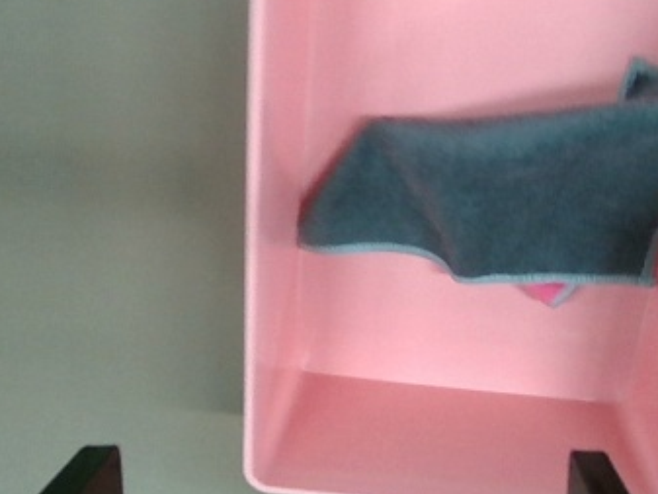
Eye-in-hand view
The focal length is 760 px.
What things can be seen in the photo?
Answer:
A pink plastic bin with a dark blue-grey cloth in it, on a plain greyish surface, and the dark tips of the gripper.
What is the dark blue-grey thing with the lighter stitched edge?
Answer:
A folded cloth
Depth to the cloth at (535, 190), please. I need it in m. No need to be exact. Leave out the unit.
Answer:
0.42
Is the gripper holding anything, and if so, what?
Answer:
No, the gripper's jaws are apart and not holding anything.
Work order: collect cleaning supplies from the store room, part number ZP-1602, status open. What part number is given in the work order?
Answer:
ZP-1602
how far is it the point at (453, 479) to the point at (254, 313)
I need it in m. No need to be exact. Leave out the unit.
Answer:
0.15
